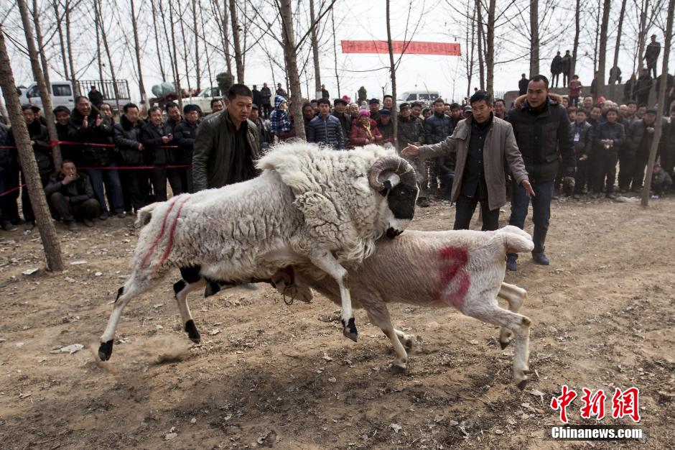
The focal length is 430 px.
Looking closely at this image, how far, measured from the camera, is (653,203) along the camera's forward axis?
10367 millimetres

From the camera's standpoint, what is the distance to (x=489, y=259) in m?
3.61

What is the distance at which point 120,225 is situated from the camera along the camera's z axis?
29.7ft

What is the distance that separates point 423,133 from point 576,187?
14.6 feet

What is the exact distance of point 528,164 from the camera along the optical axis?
6.30 m

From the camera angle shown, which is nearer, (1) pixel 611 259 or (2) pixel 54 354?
(2) pixel 54 354

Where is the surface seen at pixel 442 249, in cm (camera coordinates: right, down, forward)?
(93, 22, 377)

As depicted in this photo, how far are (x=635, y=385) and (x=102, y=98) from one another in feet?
66.0

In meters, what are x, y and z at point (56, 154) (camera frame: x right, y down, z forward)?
(-5.69, -1.43, 8.66)

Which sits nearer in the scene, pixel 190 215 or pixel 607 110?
pixel 190 215

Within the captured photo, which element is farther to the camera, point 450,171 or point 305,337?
point 450,171

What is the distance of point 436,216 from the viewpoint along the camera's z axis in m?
9.44

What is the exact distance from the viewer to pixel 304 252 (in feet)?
11.6

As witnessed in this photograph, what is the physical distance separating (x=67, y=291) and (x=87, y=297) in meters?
0.44

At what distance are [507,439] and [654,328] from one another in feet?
8.43

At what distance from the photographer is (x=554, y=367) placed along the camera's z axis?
13.0 feet

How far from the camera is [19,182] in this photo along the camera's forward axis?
359 inches

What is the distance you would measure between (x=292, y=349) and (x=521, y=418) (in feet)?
7.43

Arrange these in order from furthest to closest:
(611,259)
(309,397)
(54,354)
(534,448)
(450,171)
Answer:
(450,171) > (611,259) > (54,354) > (309,397) > (534,448)

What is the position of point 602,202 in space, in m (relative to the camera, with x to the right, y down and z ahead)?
(6.75, -0.58, 10.91)

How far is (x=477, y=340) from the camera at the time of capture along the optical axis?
448cm

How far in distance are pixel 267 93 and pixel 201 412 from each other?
15215 mm

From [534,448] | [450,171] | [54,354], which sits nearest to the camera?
[534,448]
